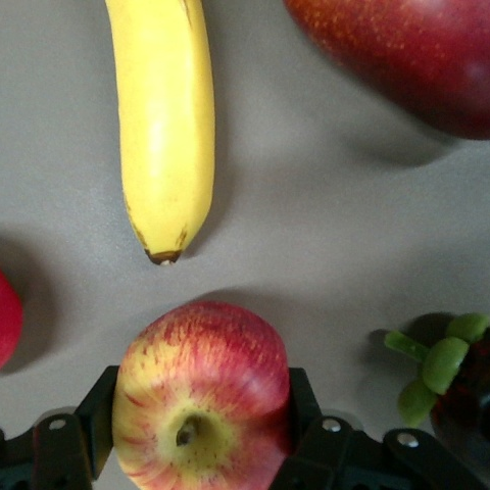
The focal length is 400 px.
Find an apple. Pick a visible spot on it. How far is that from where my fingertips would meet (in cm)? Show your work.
Where the fingertips would meet: pixel (205, 398), depth: about 16.4 cm
Apple: pixel (202, 398), depth: about 12.8 cm
Ahead = object depth - fingertip depth = 12.8 - 16.4 = -3.6 cm
Right of the fingertips: about 0.2 cm
Down from the fingertips: about -1.4 cm
Distance = sqrt(ahead^2 + right^2 + down^2) = sqrt((-3.6)^2 + 0.2^2 + (-1.4)^2) = 3.9 cm
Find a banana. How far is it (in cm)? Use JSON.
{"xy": [163, 77], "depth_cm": 14.0}
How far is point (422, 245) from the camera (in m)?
0.174
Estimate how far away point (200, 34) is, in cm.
14.4
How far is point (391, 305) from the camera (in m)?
0.179
